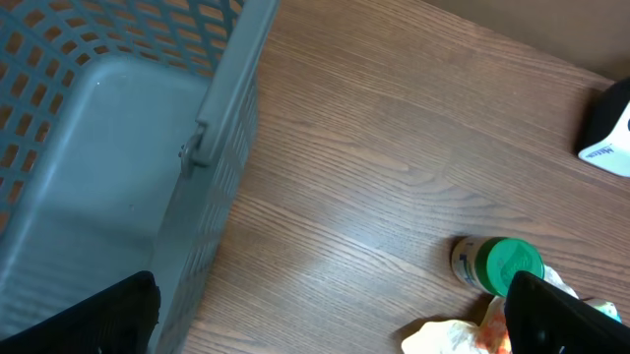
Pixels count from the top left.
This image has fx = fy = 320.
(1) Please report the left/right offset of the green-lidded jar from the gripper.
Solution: Close to 18.6 centimetres right.
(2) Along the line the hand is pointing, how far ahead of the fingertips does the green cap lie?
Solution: It's 20.2 centimetres.
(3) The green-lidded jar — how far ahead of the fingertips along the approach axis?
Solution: About 19.9 centimetres.
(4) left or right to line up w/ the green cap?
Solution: Easy: right.
